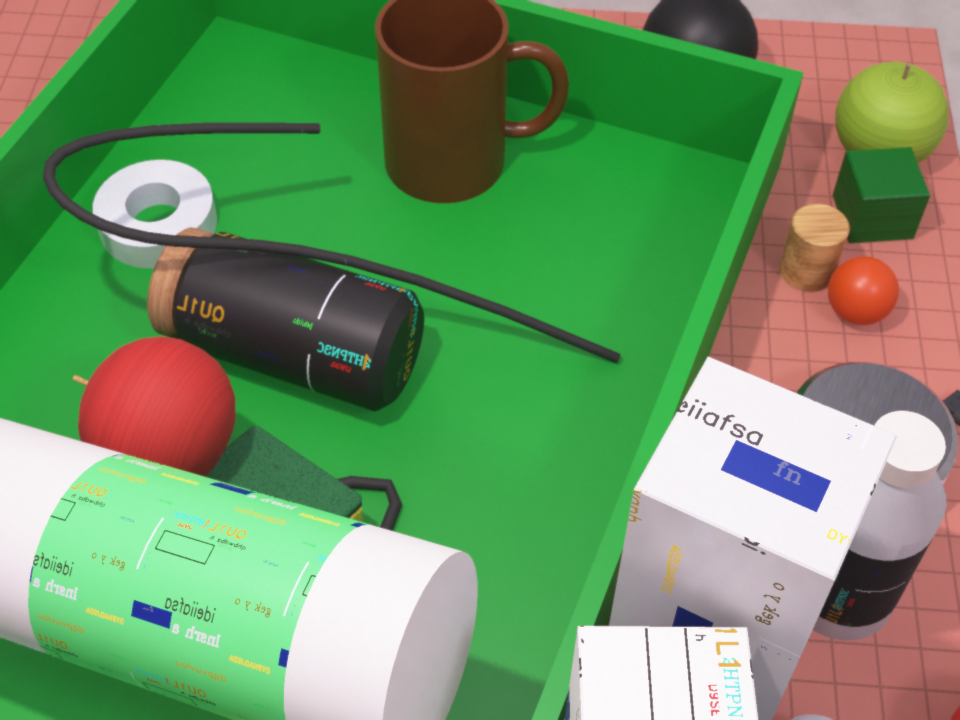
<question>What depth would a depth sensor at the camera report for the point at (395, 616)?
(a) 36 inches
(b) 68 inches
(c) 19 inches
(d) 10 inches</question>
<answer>(c) 19 inches</answer>
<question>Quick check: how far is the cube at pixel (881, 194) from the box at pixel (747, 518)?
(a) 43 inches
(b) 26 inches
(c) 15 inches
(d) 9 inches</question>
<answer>(c) 15 inches</answer>
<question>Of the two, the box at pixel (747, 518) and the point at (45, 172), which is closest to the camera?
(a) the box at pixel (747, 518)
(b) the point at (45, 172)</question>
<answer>(a) the box at pixel (747, 518)</answer>
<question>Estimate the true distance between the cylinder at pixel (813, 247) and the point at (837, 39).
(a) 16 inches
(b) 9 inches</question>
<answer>(b) 9 inches</answer>
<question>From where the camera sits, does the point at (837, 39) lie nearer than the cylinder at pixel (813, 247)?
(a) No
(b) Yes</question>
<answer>(a) No</answer>
